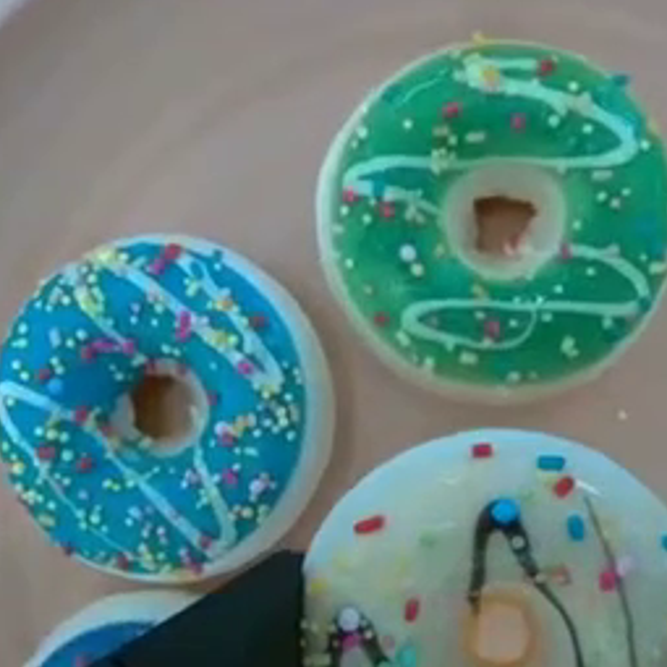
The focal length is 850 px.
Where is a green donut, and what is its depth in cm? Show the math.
Location: (500, 124)
Edge pixels: (409, 65), (591, 374)
Apparent size = √((591 − 409)² + (374 − 65)²) = 359 px
Physical size ≈ 4.6 cm
Distance = focal length × physical size ÷ apparent size = 850 × 4.6 ÷ 359 = 10.9 cm
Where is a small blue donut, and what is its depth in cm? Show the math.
Location: (168, 506)
Edge pixels: (13, 485), (315, 334)
Apparent size = √((315 − 13)² + (485 − 334)²) = 338 px
Physical size ≈ 4.6 cm
Distance = focal length × physical size ÷ apparent size = 850 × 4.6 ÷ 338 = 11.6 cm
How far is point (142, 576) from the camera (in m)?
0.119
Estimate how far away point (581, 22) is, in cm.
11.6
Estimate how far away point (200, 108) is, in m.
0.117
